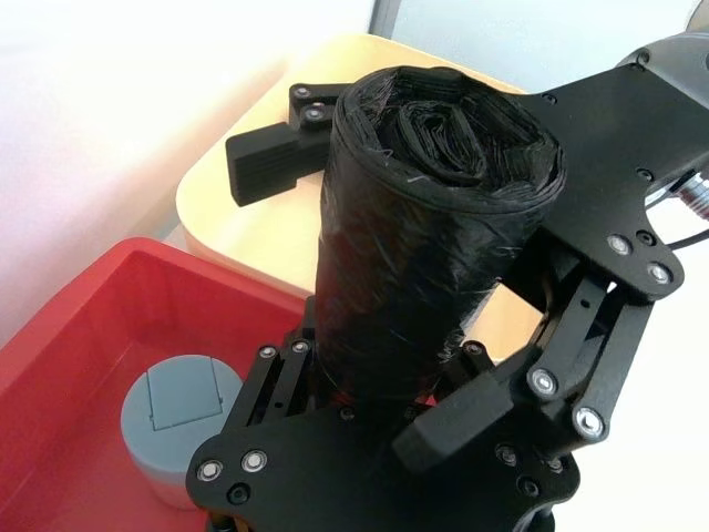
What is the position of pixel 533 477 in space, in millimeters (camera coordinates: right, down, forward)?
(39, 45, 93)

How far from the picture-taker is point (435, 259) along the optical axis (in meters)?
0.076

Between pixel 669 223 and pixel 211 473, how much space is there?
0.594 metres

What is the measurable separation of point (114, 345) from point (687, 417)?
0.412 m

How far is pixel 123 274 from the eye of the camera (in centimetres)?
22.6

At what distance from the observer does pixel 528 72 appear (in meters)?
0.630

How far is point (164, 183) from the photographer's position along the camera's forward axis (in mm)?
329

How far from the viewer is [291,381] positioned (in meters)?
0.133

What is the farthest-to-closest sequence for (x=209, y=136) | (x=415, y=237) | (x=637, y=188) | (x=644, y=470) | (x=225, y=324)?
(x=209, y=136), (x=644, y=470), (x=225, y=324), (x=637, y=188), (x=415, y=237)

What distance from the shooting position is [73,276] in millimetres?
279

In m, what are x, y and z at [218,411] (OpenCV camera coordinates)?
(-0.054, 0.058, 0.175)

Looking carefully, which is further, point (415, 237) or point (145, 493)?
point (145, 493)

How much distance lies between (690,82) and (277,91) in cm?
30.8

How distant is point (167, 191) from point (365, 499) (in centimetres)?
30.7

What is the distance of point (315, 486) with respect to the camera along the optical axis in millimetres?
92

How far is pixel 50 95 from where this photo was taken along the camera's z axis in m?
0.212

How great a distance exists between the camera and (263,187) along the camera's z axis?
11.4cm

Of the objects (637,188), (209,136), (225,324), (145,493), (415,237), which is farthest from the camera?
(209,136)

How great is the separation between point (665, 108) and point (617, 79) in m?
0.016

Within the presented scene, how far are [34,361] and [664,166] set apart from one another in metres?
0.231

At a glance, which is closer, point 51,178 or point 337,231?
point 337,231

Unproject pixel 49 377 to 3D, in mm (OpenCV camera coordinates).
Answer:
(-138, 50, 195)

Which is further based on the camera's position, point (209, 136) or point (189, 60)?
point (209, 136)
